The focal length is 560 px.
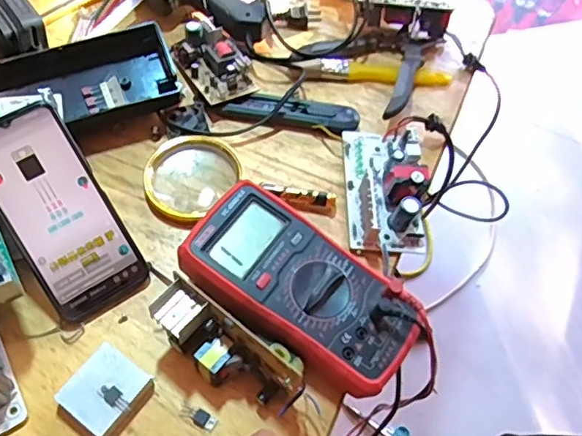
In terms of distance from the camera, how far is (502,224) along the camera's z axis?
3.815 ft

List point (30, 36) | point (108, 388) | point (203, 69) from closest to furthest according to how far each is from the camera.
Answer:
point (108, 388), point (30, 36), point (203, 69)

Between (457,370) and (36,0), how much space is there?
0.864 metres

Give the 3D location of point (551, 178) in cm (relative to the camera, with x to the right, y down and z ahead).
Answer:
(56.2, -8.6, 123.6)

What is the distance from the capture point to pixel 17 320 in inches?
17.08

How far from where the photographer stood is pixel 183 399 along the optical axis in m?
0.412

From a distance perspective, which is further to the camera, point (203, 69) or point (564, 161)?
point (564, 161)

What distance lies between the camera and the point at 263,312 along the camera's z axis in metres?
0.408

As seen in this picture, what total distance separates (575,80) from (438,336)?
79.7 cm

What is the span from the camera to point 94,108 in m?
0.519

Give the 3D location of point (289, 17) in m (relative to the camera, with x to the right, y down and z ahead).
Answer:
(-0.002, -0.223, 0.621)

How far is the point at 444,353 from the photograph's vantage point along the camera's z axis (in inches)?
39.86

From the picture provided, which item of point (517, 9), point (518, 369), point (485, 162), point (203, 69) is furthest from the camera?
point (517, 9)

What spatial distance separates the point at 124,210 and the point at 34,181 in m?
0.086

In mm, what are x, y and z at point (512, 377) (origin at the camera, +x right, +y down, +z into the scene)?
(385, 278, 993)

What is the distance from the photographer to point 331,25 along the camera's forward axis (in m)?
0.629

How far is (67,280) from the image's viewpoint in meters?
0.429

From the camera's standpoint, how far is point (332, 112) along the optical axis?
54.0 centimetres

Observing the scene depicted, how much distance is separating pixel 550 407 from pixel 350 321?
725 mm

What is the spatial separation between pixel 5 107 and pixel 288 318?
312 mm

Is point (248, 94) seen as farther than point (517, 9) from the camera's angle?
No

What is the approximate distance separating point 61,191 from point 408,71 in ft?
1.140

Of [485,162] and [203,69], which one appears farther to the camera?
[485,162]
